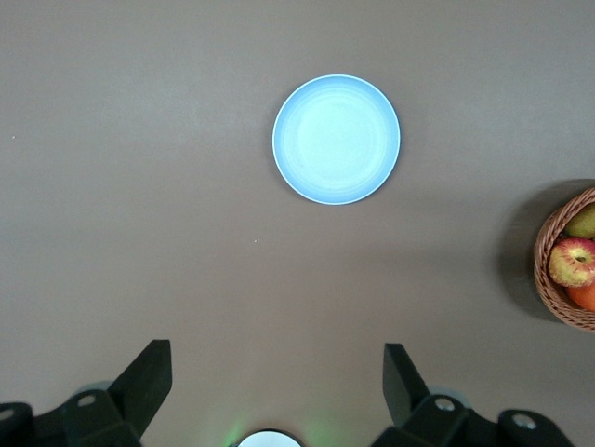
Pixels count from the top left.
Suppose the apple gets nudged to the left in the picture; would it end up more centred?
yes
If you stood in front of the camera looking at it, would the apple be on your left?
yes
